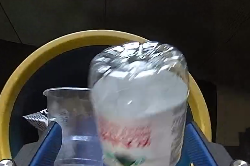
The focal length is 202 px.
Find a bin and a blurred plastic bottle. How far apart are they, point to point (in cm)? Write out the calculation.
Bin: at (2, 121), depth: about 17.9 cm
Blurred plastic bottle: at (141, 109), depth: about 10.4 cm
Gap in the image plane: about 13.9 cm
Depth gap = 17.9 - 10.4 = 7.5 cm
Total distance = sqrt(gap in the image plane^2 + depth gap^2) = sqrt(13.9^2 + 7.5^2) = 15.8 cm
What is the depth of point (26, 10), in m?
0.641
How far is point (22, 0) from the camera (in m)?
0.589
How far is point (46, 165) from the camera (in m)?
0.093
